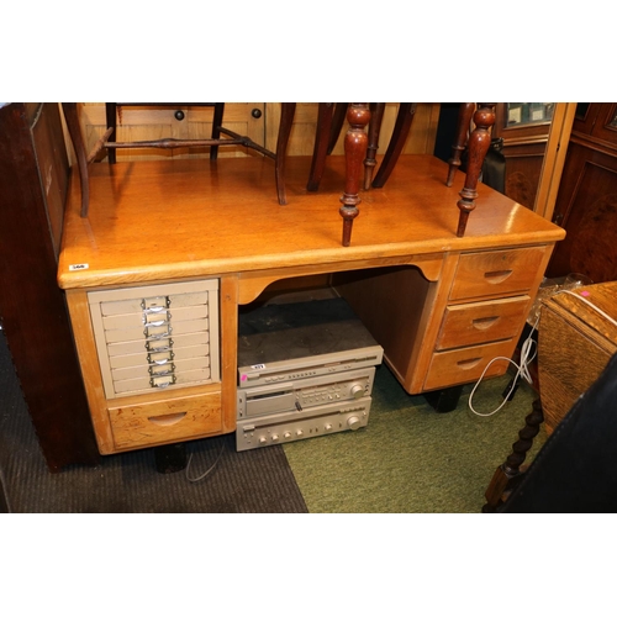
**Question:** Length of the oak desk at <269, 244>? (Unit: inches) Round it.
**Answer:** 56 inches

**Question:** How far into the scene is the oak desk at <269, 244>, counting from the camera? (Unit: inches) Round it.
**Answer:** 87 inches

